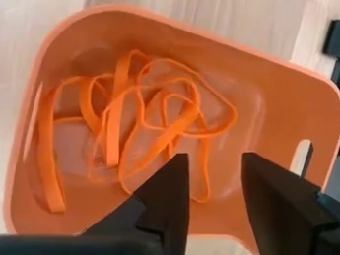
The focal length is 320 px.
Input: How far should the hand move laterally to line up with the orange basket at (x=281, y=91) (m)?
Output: right by 0.048
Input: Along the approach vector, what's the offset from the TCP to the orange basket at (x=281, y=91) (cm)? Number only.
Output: 8.8
